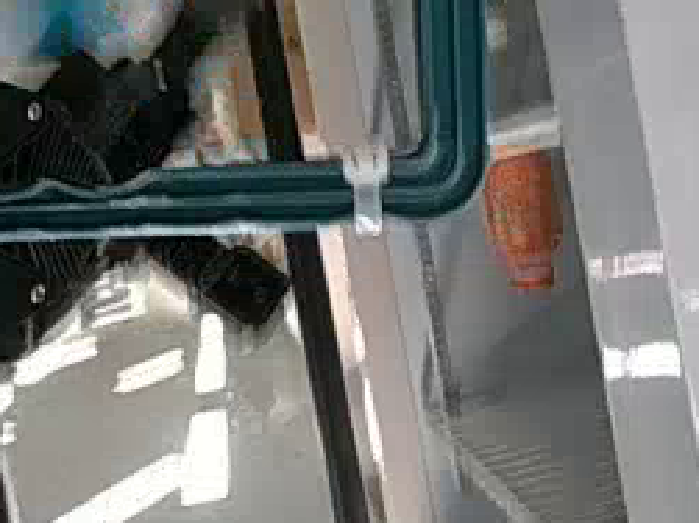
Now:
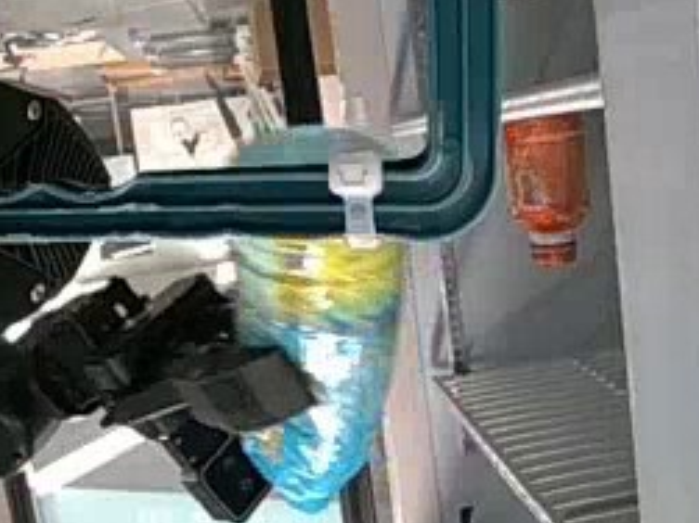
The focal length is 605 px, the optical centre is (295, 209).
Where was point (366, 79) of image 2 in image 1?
[344, 135]
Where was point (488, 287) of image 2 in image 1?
[473, 322]
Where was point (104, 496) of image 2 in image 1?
out of view
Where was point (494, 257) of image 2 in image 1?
[476, 292]
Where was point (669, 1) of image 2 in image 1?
[605, 40]
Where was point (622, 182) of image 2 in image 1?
[581, 194]
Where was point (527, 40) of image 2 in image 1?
[493, 87]
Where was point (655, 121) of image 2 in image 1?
[603, 139]
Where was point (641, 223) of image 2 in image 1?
[601, 228]
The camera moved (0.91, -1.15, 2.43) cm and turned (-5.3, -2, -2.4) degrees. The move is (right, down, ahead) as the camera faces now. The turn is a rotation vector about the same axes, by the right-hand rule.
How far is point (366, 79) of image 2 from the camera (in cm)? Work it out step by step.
Match in image 1: (344, 135)
Lens distortion: small
Without the rotation = (344, 135) rotated by (5.3, 2, 2.4) degrees = (371, 80)
Shift in x = 371 - 366 = 5 px, too small to triangulate
Depth by eye ≈ 66.7 cm
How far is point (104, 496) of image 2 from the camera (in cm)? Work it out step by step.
Match in image 1: out of view, so can't triangulate
Depth by eye ≈ 83.4 cm
